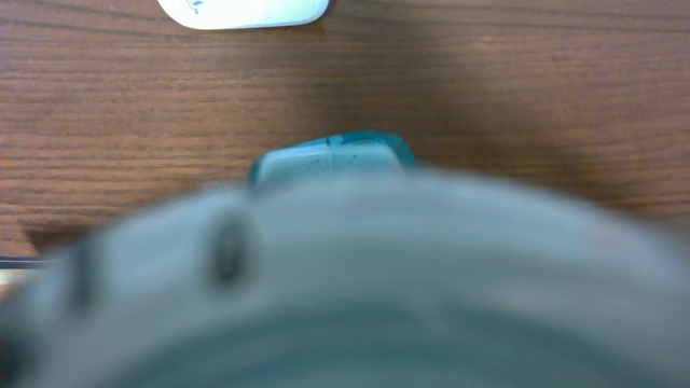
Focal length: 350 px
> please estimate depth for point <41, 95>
18.6 cm
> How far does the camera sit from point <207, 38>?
19.8 cm
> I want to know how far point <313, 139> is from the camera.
19.0 cm
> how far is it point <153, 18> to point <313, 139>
11.7 cm
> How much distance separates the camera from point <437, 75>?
20.3 cm
